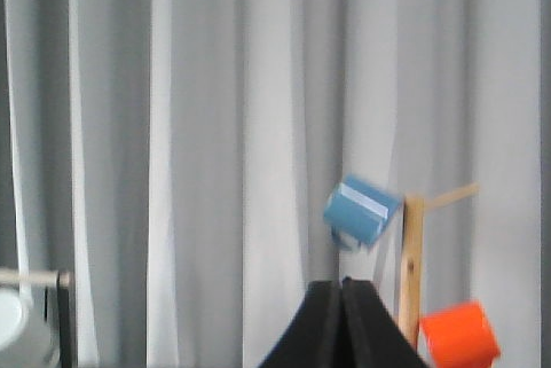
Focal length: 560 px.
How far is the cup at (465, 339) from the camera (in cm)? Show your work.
Real size ≈ 7.0 cm
Opposite edges: (430, 353), (492, 330)
Size in the image = √((492 − 430)² + (353 − 330)²) = 66 px
Distance = focal length × real size / size in the image = 560 × 7.0 / 66 = 59.4 cm
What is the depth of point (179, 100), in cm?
74.7
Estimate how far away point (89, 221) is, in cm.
78.2
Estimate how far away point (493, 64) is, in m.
0.714
